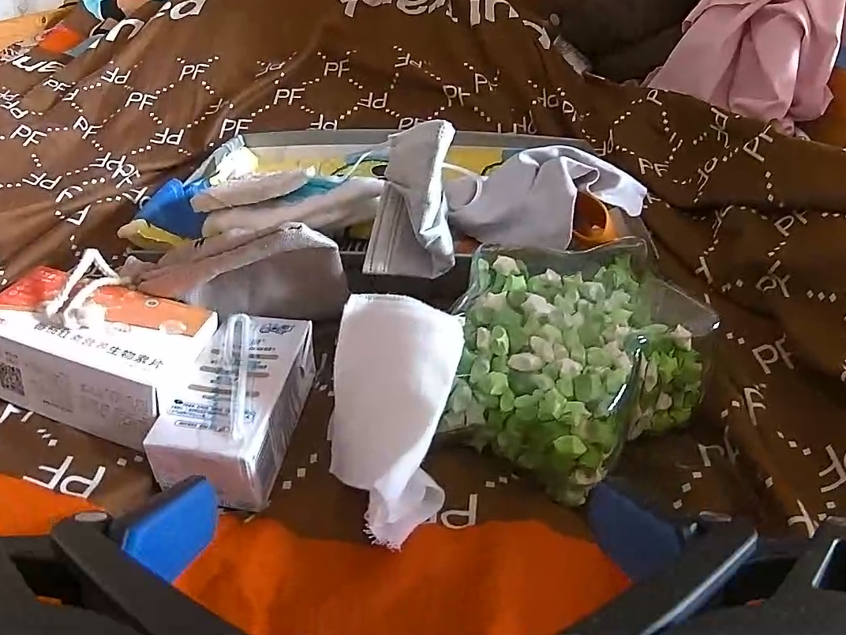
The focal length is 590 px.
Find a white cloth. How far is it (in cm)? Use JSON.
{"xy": [397, 352], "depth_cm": 25.1}
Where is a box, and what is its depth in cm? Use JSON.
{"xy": [103, 381], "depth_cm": 25.2}
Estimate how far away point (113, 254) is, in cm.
41.8
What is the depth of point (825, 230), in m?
0.31
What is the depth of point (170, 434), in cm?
24.6
